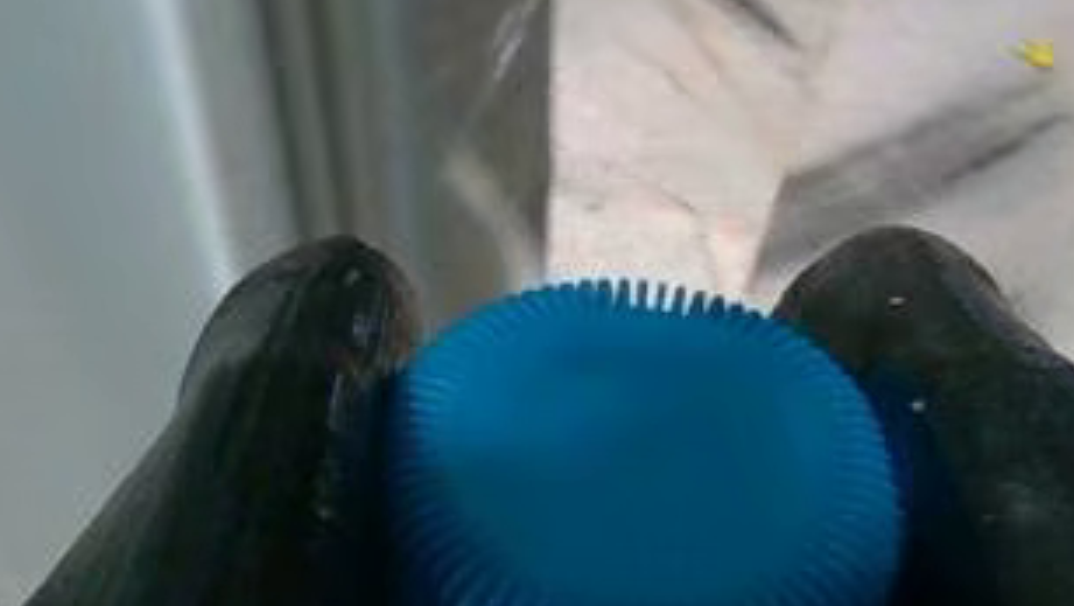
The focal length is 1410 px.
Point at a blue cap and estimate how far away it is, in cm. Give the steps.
Position in the image: (645, 499)
Endpoints: (397, 563), (893, 563)
Span in pixels = 893 - 397 = 496 px
Physical span: about 2.6 cm
Depth = focal length * physical span / span in pixels = 1410 * 2.6 / 496 = 7.4 cm
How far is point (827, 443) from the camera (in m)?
0.076
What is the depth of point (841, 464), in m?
0.075
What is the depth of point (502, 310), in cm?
8.6
